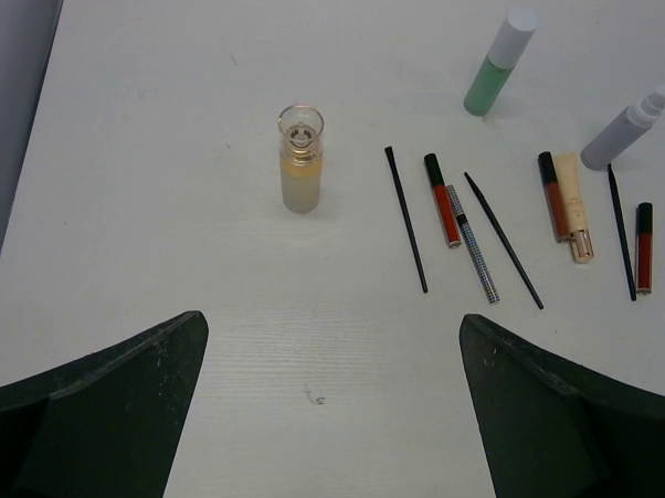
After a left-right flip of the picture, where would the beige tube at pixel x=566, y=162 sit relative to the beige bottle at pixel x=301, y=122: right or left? left
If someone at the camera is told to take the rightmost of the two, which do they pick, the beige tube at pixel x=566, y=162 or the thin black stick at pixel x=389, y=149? the beige tube
